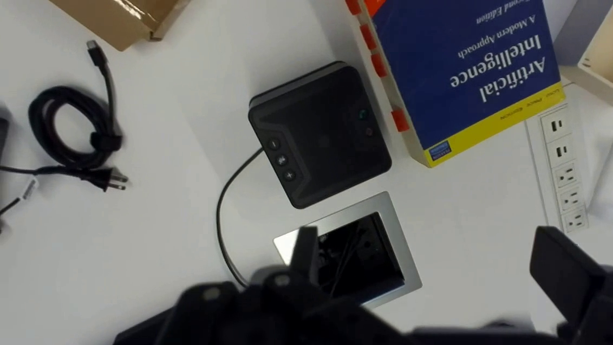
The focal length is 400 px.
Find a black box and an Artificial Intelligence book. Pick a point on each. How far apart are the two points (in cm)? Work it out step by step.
Black box: at (322, 136), depth ≈ 41.0 cm
Artificial Intelligence book: at (476, 71), depth ≈ 44.3 cm
Difference across the image ≈ 18.7 cm
Depth difference = 44.3 - 41.0 = 3.3 cm
Straight-line distance = sqrt(difference across the image^2 + depth difference^2) = sqrt(18.7^2 + 3.3^2) = 19.0 cm
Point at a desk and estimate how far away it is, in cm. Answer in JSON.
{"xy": [178, 233], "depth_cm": 49.0}
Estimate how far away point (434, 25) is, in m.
0.418
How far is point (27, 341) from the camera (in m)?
0.505
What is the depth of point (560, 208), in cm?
57.6
